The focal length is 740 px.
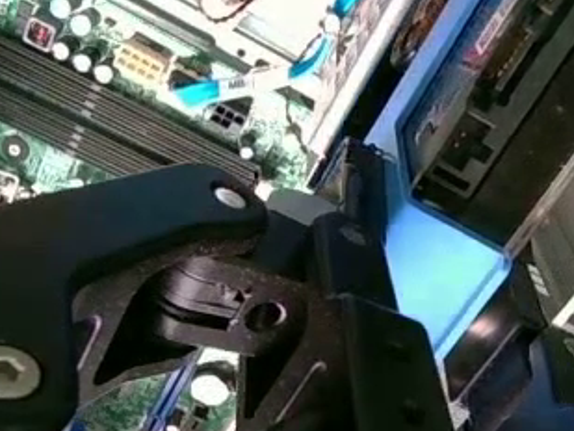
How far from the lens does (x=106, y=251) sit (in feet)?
0.293

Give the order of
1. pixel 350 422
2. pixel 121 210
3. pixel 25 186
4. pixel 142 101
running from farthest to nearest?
pixel 25 186
pixel 142 101
pixel 121 210
pixel 350 422

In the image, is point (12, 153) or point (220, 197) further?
point (12, 153)

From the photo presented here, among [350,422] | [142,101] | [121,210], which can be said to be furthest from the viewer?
[142,101]

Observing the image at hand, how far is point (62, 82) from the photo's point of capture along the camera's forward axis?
322 millimetres

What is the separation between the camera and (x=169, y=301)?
0.104 metres

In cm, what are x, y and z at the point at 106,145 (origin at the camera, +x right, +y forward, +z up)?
(-7.8, 33.6, 3.0)

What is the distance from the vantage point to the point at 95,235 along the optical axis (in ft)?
0.300

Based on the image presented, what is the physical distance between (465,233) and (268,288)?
0.152ft

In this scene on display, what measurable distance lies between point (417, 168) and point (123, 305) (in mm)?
71

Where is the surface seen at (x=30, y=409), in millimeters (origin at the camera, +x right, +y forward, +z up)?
(-23, 66, -17)

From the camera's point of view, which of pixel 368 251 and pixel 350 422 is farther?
pixel 368 251

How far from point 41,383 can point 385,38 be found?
0.443 feet

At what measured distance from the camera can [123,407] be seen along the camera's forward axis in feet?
1.338

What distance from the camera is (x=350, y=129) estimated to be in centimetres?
19.2

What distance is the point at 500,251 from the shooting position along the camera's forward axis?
13.8 cm

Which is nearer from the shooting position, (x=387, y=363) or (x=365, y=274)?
(x=387, y=363)

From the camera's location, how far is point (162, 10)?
1.049 feet

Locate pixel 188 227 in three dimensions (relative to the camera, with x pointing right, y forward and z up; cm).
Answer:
(-1.3, 10.0, -0.2)

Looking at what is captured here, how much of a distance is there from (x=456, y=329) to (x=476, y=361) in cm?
1.1

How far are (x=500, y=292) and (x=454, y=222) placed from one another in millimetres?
16

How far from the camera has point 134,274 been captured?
9.2 centimetres

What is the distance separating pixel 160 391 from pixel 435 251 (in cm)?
29.2
